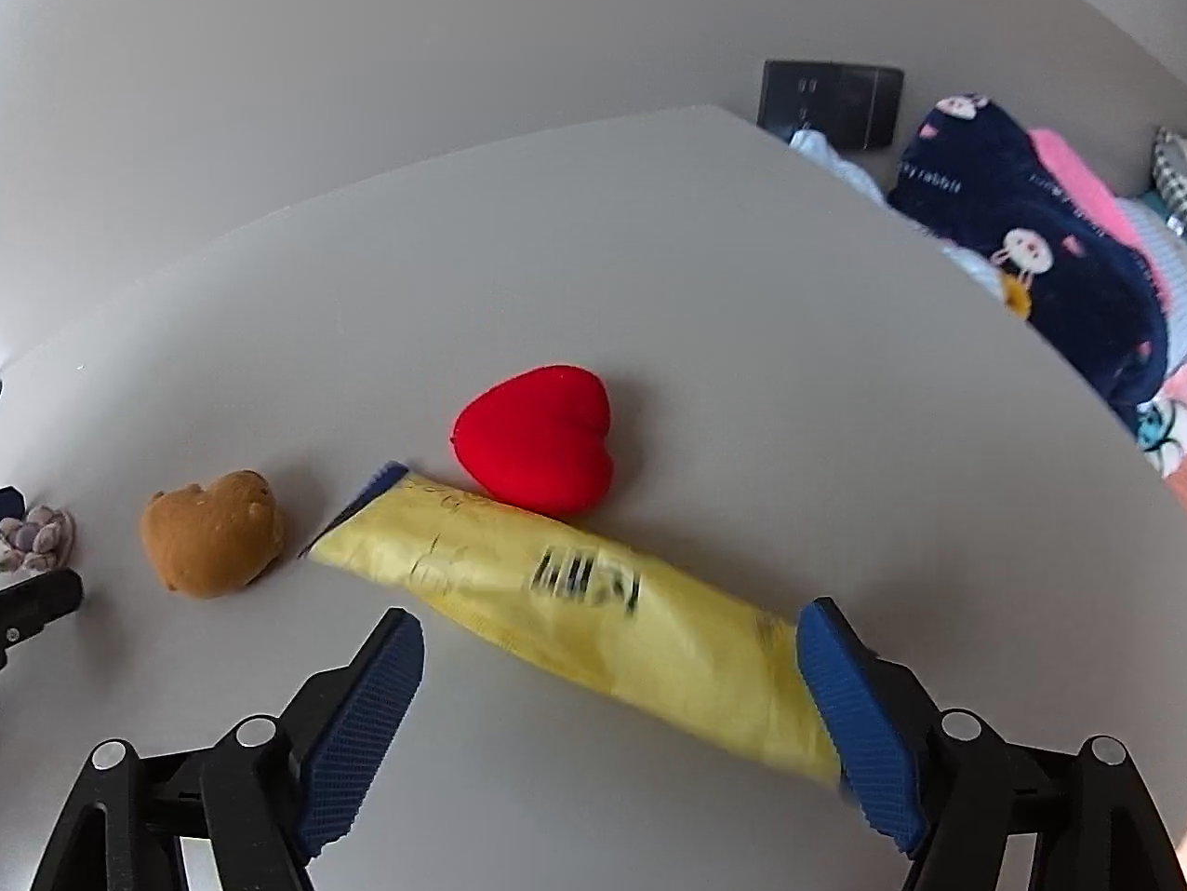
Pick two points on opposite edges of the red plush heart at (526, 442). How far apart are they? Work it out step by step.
True size ≈ 4.3 cm
Endpoints: (453, 446), (605, 438)
Apparent size = √((605 - 453)² + (446 - 438)²) = 152 px
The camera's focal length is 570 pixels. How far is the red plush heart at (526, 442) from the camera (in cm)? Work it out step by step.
Depth = focal length × true size / apparent size = 570 × 4.3 / 152 = 16.1 cm
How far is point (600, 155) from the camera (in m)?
0.30
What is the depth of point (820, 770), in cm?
9.7
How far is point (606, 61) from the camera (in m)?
0.30
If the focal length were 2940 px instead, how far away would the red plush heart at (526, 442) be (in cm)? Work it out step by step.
Depth = focal length × true size / apparent size = 2940 × 4.3 / 152 = 83.2 cm
